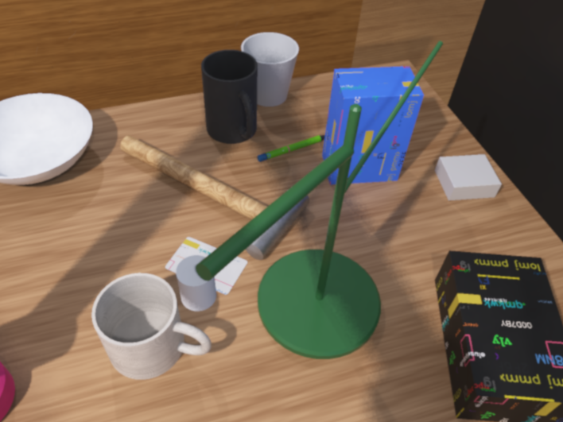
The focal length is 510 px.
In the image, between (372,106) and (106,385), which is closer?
(106,385)

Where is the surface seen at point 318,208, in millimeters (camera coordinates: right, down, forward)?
(49, -3, 691)

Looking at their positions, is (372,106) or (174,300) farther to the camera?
(372,106)

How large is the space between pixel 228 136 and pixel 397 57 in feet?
5.215

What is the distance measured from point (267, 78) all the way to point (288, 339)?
0.412 metres

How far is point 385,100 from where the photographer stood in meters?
0.620

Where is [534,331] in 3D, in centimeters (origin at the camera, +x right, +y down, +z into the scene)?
(25.1, 12.0, 51.4)

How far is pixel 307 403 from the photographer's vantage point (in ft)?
1.696

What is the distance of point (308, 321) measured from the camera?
56.2 cm

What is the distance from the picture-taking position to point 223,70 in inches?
29.75

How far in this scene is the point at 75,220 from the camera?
2.158 ft

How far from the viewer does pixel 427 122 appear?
82.1 cm

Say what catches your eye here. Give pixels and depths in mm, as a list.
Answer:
- hammer (215, 192): 673 mm
- cap (195, 285): 294 mm
- mug (140, 319): 564 mm
- box (376, 108): 627 mm

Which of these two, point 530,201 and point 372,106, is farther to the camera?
point 530,201

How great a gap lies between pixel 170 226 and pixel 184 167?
0.087m

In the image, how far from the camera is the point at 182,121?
79.7 cm

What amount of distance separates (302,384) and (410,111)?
349 millimetres

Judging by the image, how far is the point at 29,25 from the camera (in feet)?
2.962
